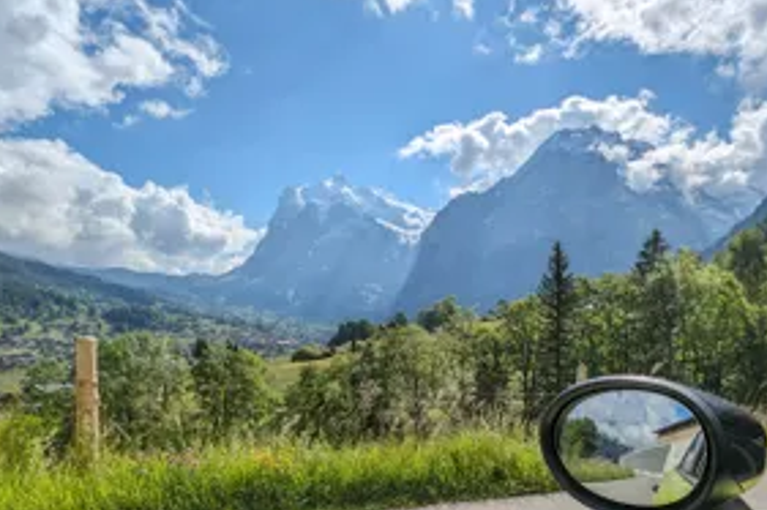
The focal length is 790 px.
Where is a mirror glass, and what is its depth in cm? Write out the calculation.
Location: (634, 445)
Opposite edges: (558, 429), (705, 465)
Size in pixels = sqrt((705 - 558)^2 + (465 - 429)^2) = 151 px
Real size: about 15.0 cm
Distance = focal length * real size / size in pixels = 790 * 15.0 / 151 = 78.5 cm
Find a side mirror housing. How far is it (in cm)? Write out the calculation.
Location: (650, 448)
Opposite edges: (539, 435), (765, 459)
Size in pixels = sqrt((765 - 539)^2 + (459 - 435)^2) = 227 px
Real size: about 22.0 cm
Distance = focal length * real size / size in pixels = 790 * 22.0 / 227 = 76.6 cm
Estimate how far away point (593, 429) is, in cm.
80.7
